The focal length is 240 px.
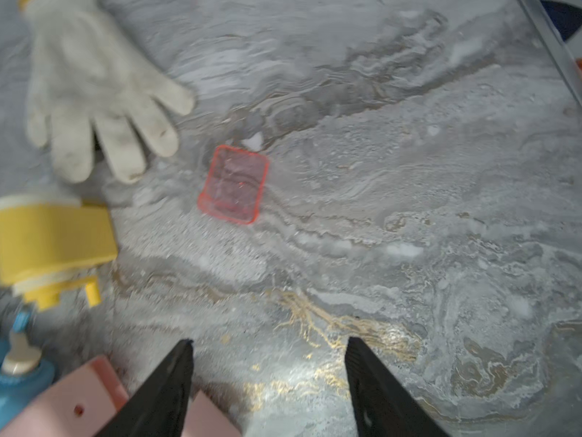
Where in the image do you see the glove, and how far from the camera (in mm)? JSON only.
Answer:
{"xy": [85, 75], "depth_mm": 231}

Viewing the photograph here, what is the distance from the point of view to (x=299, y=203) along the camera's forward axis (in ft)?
0.83

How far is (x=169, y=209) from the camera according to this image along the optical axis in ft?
0.82

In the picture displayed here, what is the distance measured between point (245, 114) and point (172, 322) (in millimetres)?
216

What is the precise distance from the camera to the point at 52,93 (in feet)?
0.72

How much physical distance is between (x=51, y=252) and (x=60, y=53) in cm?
19.7

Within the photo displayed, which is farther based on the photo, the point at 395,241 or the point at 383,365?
the point at 395,241

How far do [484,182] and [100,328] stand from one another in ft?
1.36

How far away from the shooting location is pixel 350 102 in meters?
0.26

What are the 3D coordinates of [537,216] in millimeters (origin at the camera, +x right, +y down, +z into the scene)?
(234, -2, 253)

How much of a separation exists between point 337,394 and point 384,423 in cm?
19.9

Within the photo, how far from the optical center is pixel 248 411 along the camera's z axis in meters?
0.24

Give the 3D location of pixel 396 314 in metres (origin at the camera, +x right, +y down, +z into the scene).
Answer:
(0.100, 0.086, 0.246)

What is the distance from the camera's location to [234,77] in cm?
26.1

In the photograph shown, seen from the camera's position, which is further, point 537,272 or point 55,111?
point 537,272

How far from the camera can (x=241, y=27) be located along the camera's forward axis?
0.870ft

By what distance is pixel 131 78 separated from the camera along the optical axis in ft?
0.78
